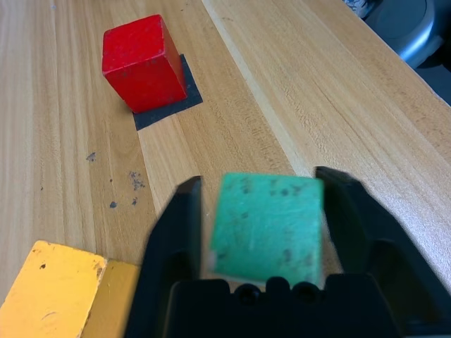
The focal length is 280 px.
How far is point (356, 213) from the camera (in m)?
0.088
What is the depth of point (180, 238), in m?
0.086
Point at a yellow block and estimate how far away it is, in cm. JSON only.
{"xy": [52, 289], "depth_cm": 10.7}
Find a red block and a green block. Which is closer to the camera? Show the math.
Red block: pixel (143, 61), depth ≈ 15.7 cm
Green block: pixel (268, 224), depth ≈ 9.9 cm
Depths: 9.9 < 15.7
Closer to the camera: green block
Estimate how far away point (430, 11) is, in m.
0.316
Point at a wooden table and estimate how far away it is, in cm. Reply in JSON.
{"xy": [317, 91], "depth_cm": 16.9}
